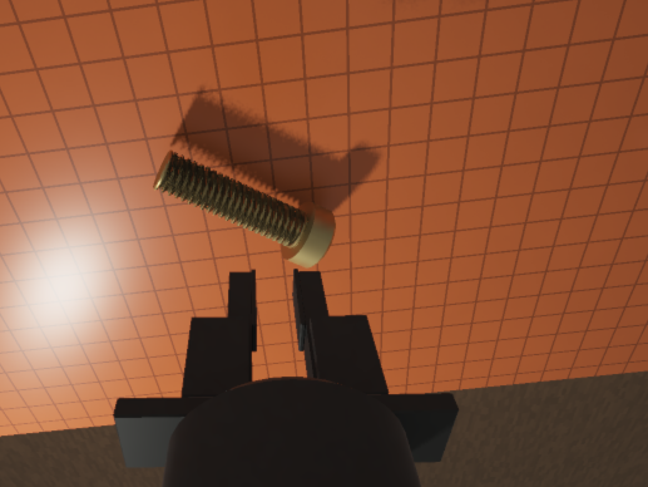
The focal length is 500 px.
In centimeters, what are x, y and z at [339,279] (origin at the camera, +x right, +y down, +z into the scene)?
(0.7, 2.0, 28.8)

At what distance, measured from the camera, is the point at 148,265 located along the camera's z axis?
26.3 centimetres

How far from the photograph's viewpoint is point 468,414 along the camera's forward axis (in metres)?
1.85

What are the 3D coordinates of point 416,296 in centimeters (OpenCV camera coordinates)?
(5.3, 3.1, 30.5)

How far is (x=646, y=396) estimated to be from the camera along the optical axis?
189.7 cm

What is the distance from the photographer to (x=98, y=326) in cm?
28.6

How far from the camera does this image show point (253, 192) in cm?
22.4

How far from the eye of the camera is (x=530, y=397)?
1824 mm

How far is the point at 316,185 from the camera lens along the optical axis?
9.72 inches

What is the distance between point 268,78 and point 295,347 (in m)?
0.17

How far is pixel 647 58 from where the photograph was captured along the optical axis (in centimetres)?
23.2
